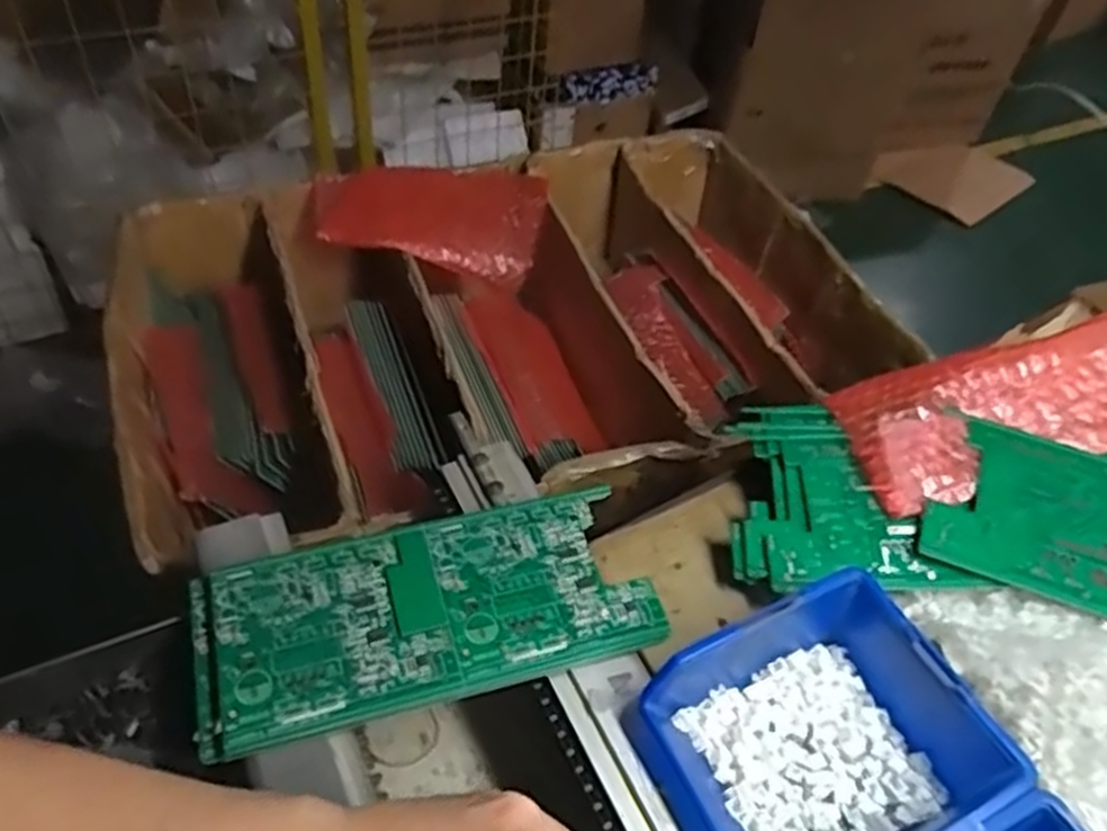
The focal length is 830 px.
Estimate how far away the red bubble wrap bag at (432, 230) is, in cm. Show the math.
Opposite edges: (316, 181), (538, 238)
Actual size ≈ 21.9 cm
Apparent size = √((538 - 316)² + (238 - 181)²) = 229 px
Depth = focal length · actual size / apparent size = 830 · 21.9 / 229 = 79.4 cm
